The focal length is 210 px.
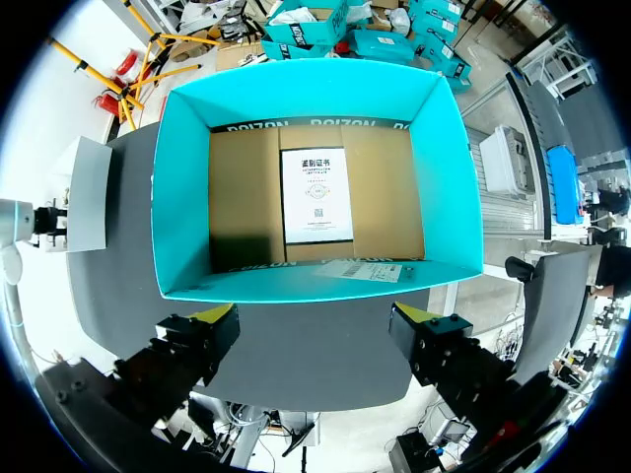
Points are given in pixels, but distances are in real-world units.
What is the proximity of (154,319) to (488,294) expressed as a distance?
74.69 inches

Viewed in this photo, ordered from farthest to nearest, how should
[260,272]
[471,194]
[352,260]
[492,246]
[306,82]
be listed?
[492,246] > [352,260] > [260,272] > [306,82] > [471,194]

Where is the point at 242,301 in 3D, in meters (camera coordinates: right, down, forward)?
(-0.075, 0.067, 0.193)

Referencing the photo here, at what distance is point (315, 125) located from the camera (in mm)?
342

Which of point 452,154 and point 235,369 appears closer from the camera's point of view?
point 452,154

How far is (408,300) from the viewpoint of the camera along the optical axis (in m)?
0.352

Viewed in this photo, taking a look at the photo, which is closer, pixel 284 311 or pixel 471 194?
pixel 471 194

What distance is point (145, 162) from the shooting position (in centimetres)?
34.5

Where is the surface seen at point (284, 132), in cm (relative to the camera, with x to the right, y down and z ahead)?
(-5.8, -18.6, 34.3)

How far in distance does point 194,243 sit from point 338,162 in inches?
10.90

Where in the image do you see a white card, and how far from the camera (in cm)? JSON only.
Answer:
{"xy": [315, 195], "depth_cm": 34.8}

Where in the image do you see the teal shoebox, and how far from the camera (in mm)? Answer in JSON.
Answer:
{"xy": [186, 197], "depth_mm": 268}

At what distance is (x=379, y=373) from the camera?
1.165ft

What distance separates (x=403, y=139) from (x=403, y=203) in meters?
0.127

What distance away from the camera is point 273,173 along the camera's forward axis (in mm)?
345

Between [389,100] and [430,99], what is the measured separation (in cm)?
6.9

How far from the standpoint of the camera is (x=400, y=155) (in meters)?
0.344

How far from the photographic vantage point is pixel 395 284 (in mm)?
207

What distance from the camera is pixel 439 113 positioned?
0.235 m
